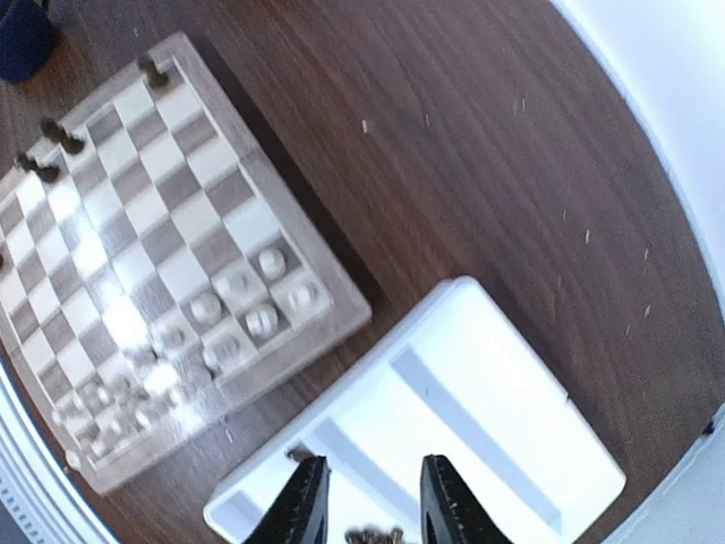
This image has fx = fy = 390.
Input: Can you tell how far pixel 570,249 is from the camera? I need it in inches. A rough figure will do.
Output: 12 in
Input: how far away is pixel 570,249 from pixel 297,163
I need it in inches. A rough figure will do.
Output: 10 in
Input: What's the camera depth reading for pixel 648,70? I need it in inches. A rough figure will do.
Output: 12 in
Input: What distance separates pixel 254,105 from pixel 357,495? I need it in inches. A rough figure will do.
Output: 13 in
